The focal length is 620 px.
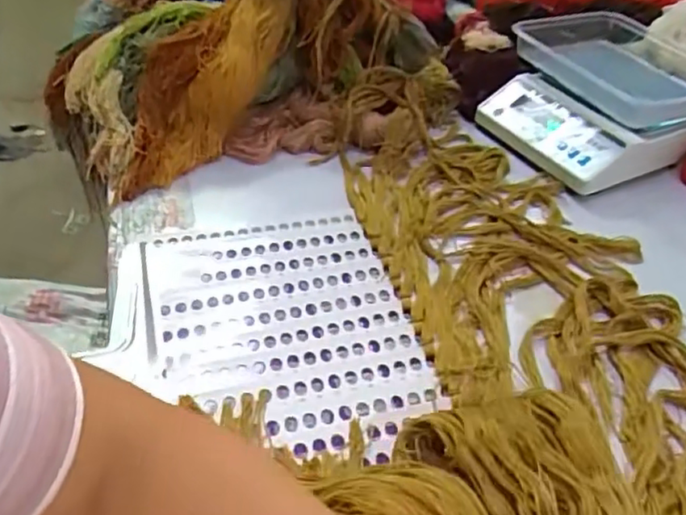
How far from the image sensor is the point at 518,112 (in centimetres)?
74.0

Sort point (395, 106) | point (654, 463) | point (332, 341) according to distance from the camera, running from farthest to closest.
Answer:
point (395, 106) → point (332, 341) → point (654, 463)

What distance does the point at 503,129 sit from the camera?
74.4 cm

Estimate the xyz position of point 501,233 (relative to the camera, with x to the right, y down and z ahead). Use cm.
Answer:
(15.9, -2.4, 62.3)

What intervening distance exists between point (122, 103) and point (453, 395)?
0.493 meters

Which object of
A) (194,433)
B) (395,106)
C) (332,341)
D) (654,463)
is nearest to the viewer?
(194,433)

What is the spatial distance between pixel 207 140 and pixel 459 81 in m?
0.330

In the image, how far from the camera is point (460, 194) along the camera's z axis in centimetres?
67.3

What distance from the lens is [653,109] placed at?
65.9 cm

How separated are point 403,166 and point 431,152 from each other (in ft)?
0.164

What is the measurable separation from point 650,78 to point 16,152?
153.6 cm

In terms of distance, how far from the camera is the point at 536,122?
28.36 inches

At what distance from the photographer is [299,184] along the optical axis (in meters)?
0.682

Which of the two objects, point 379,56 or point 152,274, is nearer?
point 152,274

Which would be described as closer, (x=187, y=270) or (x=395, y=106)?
(x=187, y=270)

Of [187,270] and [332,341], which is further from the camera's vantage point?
[187,270]

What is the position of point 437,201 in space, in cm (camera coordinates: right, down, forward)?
(10.0, -6.0, 65.9)

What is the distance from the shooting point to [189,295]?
549 mm

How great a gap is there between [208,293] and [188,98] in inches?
10.41

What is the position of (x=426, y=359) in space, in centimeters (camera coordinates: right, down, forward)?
(6.7, 8.2, 50.7)

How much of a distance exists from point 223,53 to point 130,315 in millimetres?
302

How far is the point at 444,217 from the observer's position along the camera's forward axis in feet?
2.090

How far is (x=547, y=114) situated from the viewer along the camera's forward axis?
72.1 centimetres
